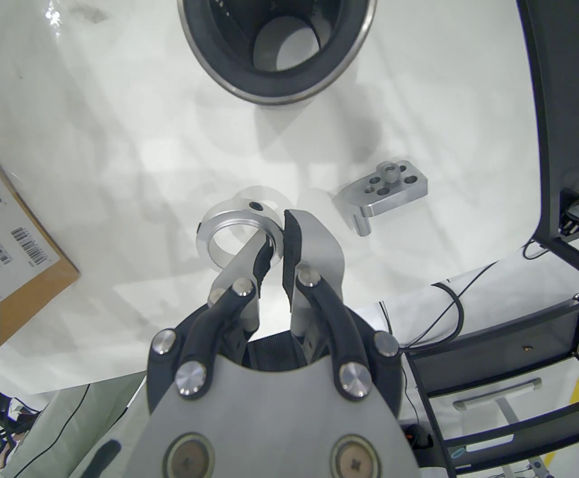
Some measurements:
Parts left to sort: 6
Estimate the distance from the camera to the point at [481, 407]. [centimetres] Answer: 107.1
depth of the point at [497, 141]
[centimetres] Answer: 11.8
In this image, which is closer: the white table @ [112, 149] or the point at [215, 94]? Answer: point at [215, 94]
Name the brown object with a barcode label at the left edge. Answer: It looks like a cardboard box.
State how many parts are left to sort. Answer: 6 parts
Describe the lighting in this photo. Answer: Bright and fairly even
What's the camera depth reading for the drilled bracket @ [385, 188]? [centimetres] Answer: 12.1
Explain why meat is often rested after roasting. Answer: Resting lets the juices settle so that less is lost when the meat is carved.
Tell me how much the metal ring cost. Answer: I can't tell the ring's price from a photo.
